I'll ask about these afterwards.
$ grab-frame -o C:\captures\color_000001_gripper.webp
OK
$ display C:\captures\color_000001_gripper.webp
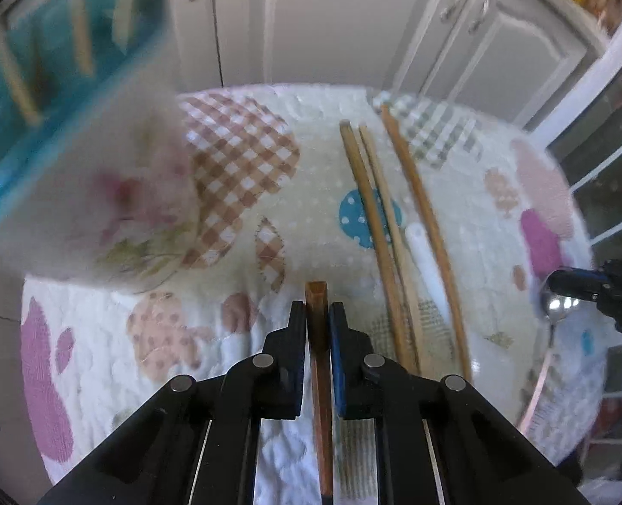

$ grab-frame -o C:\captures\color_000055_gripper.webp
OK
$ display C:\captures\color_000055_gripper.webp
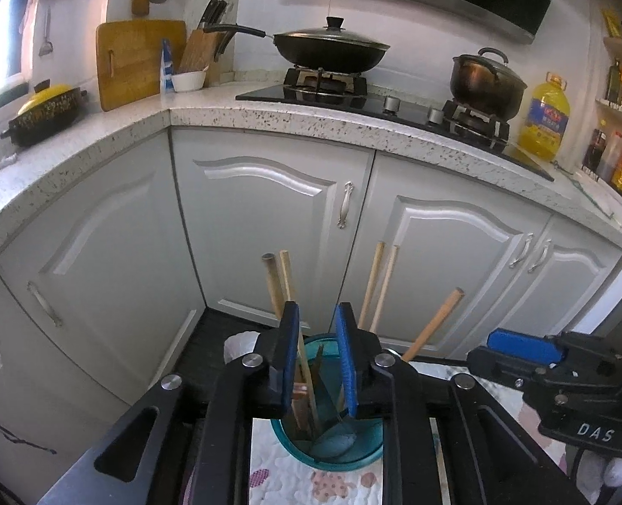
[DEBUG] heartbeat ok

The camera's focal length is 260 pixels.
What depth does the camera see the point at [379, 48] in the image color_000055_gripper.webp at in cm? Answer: approximately 51.8cm
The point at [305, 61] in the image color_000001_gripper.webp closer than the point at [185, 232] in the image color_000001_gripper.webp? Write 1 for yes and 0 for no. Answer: 0
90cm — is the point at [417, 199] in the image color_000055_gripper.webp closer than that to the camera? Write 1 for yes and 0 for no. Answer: 1
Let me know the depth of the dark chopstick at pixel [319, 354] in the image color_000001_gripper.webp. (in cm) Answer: approximately 11.9cm
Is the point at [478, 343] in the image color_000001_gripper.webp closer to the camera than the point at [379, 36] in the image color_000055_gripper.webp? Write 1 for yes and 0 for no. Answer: 1
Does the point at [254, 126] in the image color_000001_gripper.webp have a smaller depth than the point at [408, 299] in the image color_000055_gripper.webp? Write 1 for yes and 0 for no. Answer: 1
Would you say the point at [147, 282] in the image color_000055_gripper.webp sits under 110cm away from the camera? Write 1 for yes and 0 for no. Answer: 1
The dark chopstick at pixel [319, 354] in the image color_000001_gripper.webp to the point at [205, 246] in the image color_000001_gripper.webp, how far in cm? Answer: approximately 8.7cm
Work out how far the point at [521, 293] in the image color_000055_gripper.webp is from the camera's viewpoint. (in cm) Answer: approximately 57.5cm
